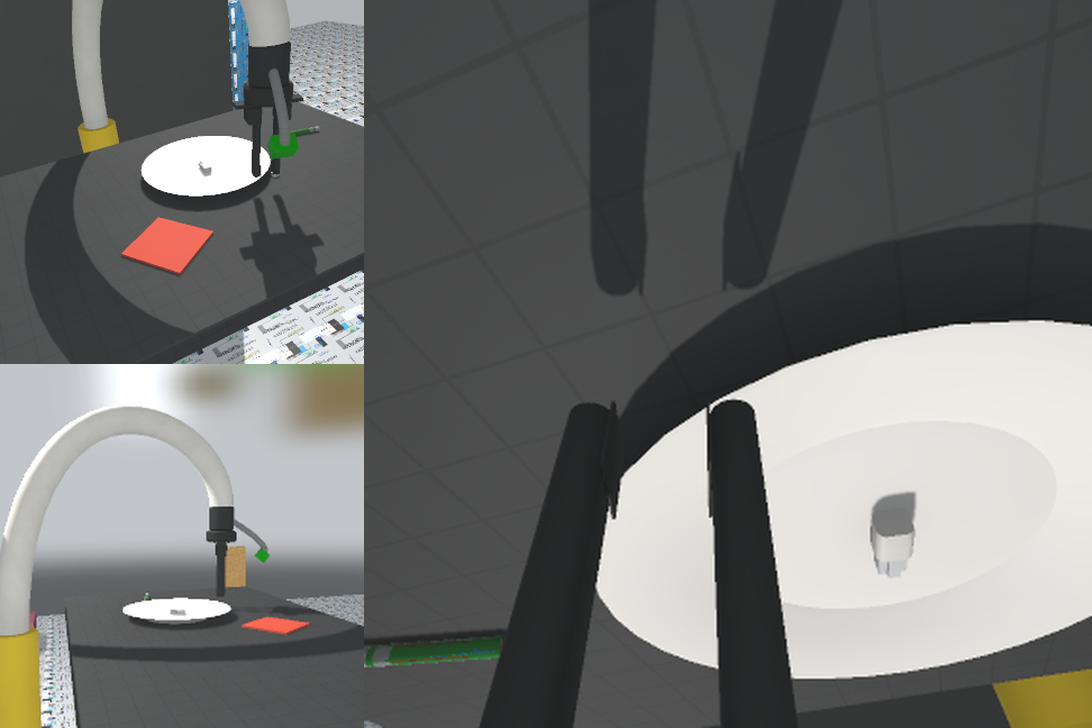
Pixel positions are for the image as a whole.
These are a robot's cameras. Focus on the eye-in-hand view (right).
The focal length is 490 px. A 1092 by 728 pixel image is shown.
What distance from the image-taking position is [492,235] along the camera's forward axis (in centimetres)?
11.9

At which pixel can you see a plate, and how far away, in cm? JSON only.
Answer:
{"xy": [950, 440], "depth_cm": 17.5}

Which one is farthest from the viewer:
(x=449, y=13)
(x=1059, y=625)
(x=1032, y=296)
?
(x=1059, y=625)

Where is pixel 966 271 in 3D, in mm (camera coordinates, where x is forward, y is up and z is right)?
(137, 25, 64)

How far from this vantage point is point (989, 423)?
17.0 cm

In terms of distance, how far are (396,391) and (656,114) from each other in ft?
0.377

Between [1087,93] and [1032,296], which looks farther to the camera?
[1032,296]

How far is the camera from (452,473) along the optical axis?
0.173m

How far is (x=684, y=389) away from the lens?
15.6 cm

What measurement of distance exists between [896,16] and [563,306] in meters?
0.100

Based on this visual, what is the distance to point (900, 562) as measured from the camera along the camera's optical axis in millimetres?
204

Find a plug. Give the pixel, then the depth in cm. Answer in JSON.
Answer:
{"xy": [892, 541], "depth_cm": 19.2}

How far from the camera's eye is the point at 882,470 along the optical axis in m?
0.184

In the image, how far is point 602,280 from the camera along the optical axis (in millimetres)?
129

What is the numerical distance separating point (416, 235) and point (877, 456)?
0.156m

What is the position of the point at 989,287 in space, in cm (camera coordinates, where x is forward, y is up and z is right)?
(14.0, 2.1, 7.2)

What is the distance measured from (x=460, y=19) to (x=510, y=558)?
0.648 feet

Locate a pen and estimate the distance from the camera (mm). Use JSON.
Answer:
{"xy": [425, 652], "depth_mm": 250}

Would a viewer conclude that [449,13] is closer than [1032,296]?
Yes

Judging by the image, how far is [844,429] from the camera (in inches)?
6.50
